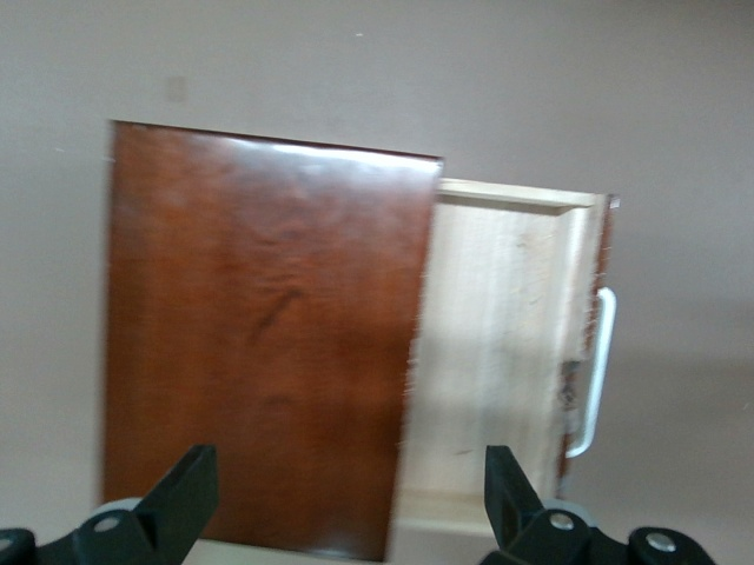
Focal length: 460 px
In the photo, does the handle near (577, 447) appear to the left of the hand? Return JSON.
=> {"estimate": false}
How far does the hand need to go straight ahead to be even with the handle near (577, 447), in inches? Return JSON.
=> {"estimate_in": 10.0}
